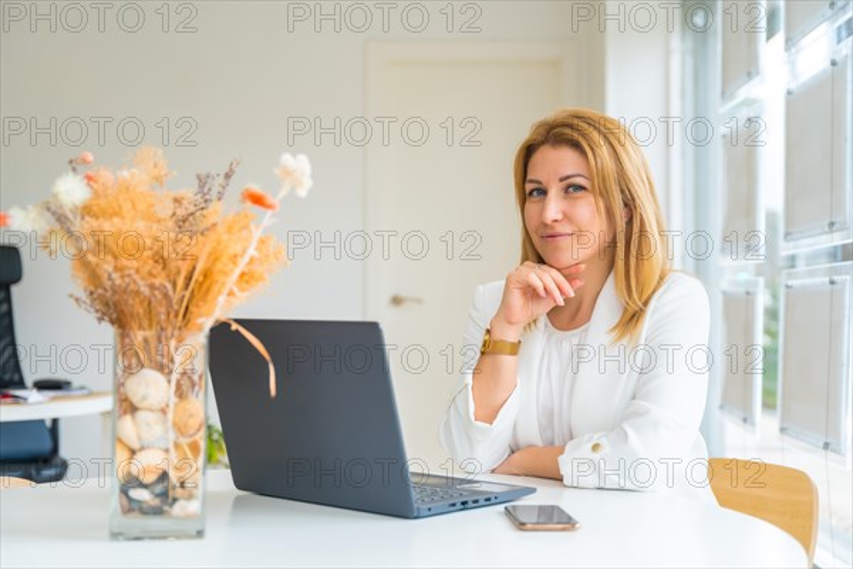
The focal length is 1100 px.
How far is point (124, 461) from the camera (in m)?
1.132
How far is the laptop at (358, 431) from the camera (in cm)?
134.6
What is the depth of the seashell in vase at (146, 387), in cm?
113.5
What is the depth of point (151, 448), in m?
1.143
